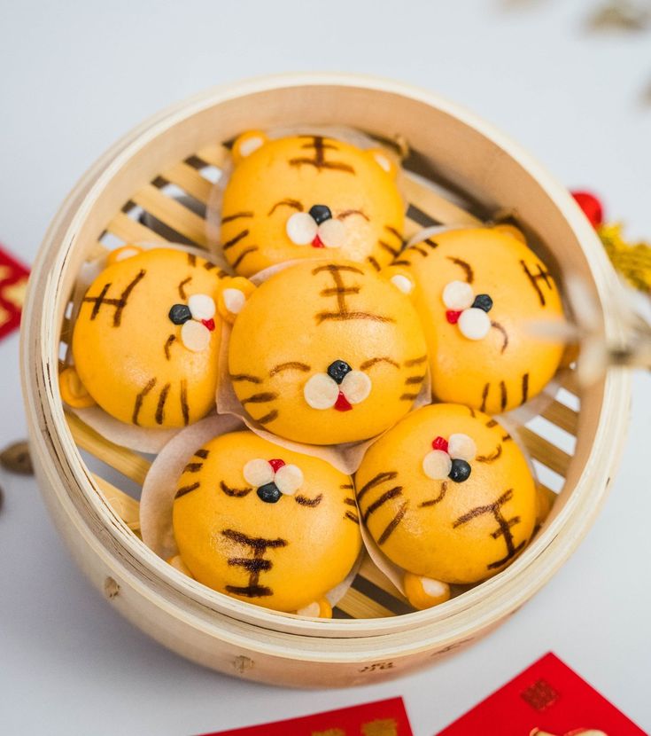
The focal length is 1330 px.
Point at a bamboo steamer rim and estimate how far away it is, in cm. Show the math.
Pixel: (234, 610)
Edge pixels: (30, 300), (561, 561)
Apparent size = √((561 − 30)² + (561 − 300)²) = 592 px
True size ≈ 19.4 cm
Depth = focal length × true size ÷ apparent size = 1330 × 19.4 ÷ 592 = 43.6 cm
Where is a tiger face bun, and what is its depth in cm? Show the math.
Pixel: (445, 499)
Edge pixels: (440, 403), (447, 597)
Apparent size = √((447 − 440)² + (597 − 403)²) = 194 px
True size ≈ 6.3 cm
Depth = focal length × true size ÷ apparent size = 1330 × 6.3 ÷ 194 = 43.2 cm
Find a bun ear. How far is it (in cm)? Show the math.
Pixel: (233, 297)
Edge pixels: (223, 319), (243, 277)
Apparent size = √((243 − 223)² + (319 − 277)²) = 47 px
True size ≈ 1.6 cm
Depth = focal length × true size ÷ apparent size = 1330 × 1.6 ÷ 47 = 45.3 cm
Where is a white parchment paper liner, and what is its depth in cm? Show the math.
Pixel: (168, 482)
Edge pixels: (152, 465), (345, 592)
Apparent size = √((345 − 152)² + (592 − 465)²) = 231 px
True size ≈ 7.9 cm
Depth = focal length × true size ÷ apparent size = 1330 × 7.9 ÷ 231 = 45.5 cm
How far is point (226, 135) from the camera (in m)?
0.501
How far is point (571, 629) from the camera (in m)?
0.513
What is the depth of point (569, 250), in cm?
47.8
